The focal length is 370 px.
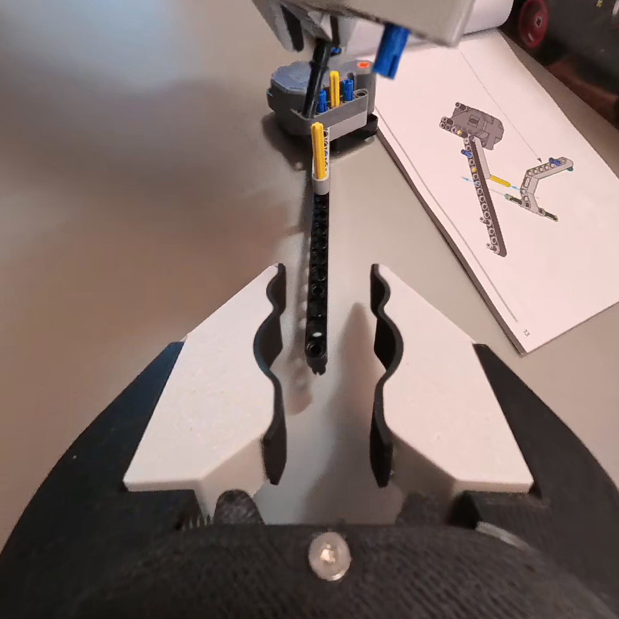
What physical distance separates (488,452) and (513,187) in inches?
7.35

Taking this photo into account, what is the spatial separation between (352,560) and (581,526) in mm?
37

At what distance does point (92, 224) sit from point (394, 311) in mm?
143

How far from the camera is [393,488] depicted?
14.4 cm

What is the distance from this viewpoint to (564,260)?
188 millimetres

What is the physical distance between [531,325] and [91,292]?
0.655 ft

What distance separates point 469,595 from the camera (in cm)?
4.6

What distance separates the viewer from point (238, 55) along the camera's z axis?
0.215 meters

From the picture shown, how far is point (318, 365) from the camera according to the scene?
12.7 cm

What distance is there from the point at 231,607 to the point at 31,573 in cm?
3.0

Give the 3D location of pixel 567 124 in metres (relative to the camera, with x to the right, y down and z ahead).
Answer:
(0.167, -0.119, 0.224)

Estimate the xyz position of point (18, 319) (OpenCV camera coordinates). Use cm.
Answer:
(-11.4, 0.4, 15.2)

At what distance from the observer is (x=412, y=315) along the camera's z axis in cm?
10.1

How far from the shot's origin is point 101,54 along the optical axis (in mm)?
204

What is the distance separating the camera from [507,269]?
182 mm

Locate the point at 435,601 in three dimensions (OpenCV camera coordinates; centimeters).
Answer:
(1.6, 3.6, 4.6)

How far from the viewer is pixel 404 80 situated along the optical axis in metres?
0.220
